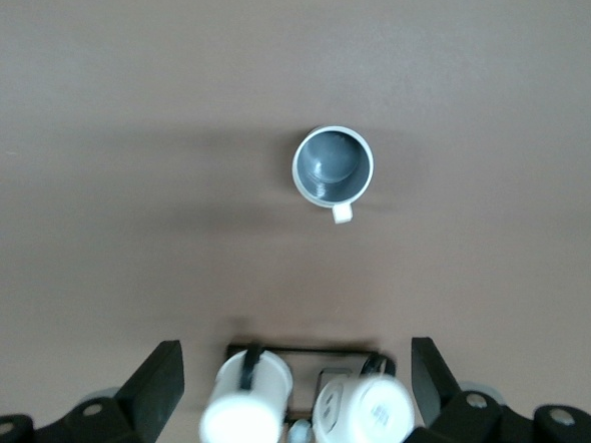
In standard pixel coordinates, does the mug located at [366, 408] have a smaller x-coordinate than the cup?
Answer:
No.
If a laser pointer's dot moved from the mug to the cup on a screen displaying this picture, would it travel left or right?
Answer:
Left.
